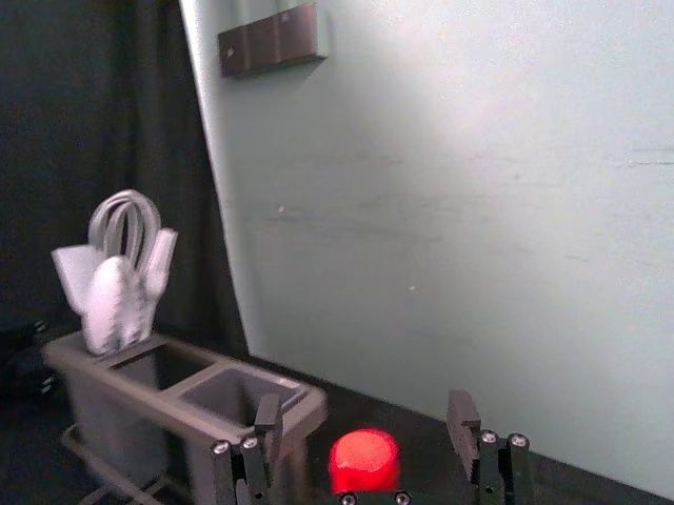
Relative to the camera, point (632, 411) sits at a depth of 0.615 m.
Relative to the camera, point (183, 62) sits at a depth of 0.894 m.
Relative to the camera, point (611, 32) sits at a depth of 0.526 m.
Relative to the camera, point (126, 281) sits at a depth of 0.276 m.
Relative to the camera, point (124, 462) sits at a depth of 0.316 m.
Relative to the camera, point (385, 296) sits at a depth of 0.822 m.
